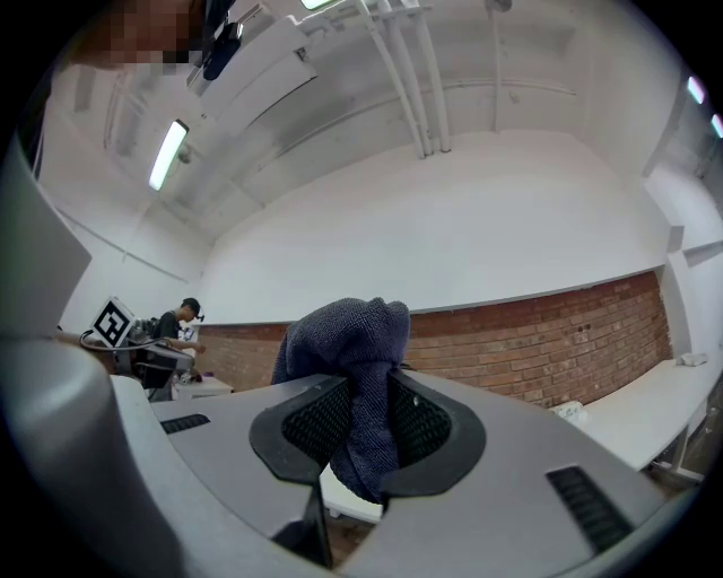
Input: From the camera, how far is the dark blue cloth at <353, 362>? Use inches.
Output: Somewhere near 3.7 in.
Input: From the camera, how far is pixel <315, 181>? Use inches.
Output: Somewhere near 69.7 in.
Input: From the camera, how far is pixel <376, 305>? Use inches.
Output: Somewhere near 4.1 in.
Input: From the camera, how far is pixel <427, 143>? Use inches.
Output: Somewhere near 45.0 in.
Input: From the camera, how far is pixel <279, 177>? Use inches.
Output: Somewhere near 67.9 in.
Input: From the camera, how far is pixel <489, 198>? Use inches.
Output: Somewhere near 34.5 in.
